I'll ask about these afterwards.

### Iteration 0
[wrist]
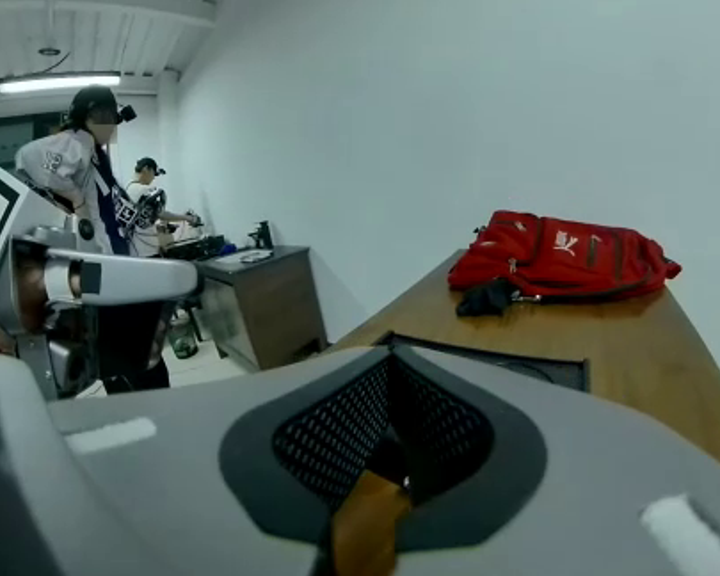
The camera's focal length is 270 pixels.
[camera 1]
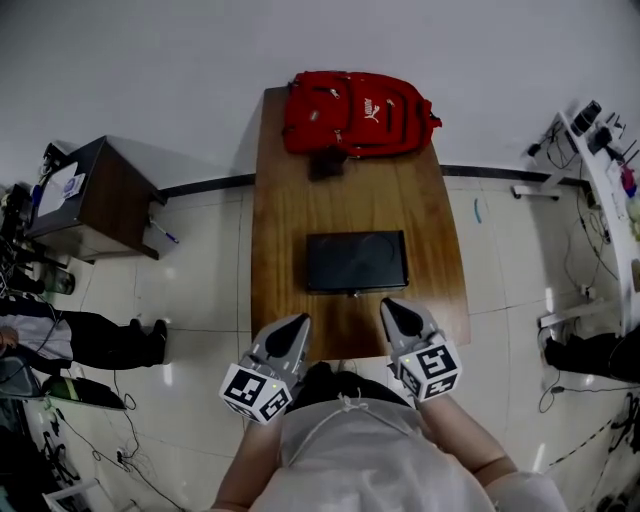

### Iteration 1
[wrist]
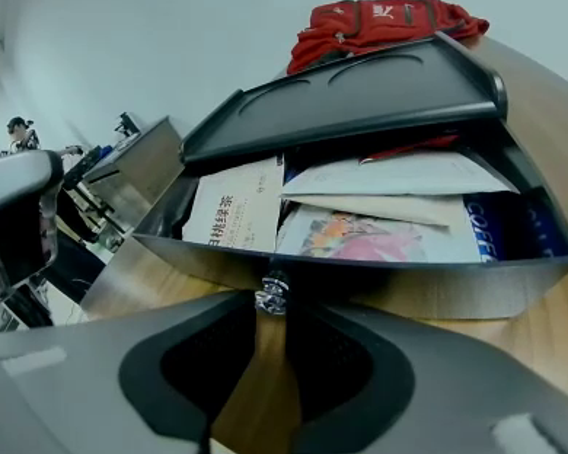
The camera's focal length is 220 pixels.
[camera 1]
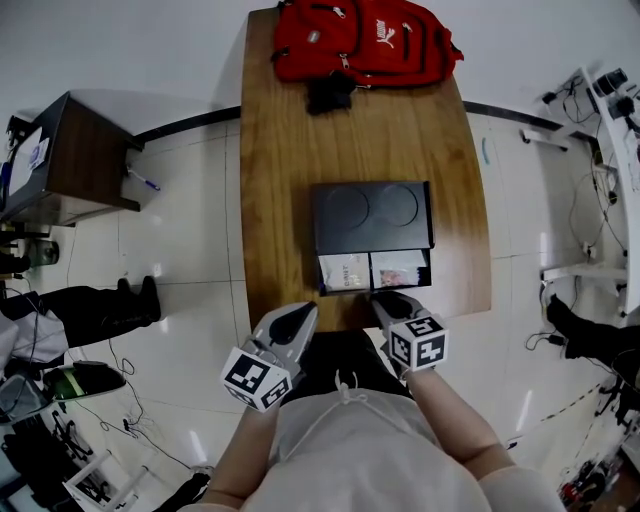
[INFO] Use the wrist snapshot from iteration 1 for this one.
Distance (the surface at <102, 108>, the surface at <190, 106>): 969mm
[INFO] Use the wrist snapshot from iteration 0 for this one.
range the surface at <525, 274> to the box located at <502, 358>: 316mm
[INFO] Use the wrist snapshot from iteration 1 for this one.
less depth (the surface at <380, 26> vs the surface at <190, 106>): the surface at <380, 26>
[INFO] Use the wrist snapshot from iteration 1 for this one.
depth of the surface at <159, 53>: 825mm
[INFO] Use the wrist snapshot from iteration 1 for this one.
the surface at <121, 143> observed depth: 1212mm
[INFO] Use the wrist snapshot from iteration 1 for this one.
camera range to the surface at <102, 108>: 1282mm
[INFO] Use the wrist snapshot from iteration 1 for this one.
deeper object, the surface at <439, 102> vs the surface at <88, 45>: the surface at <88, 45>
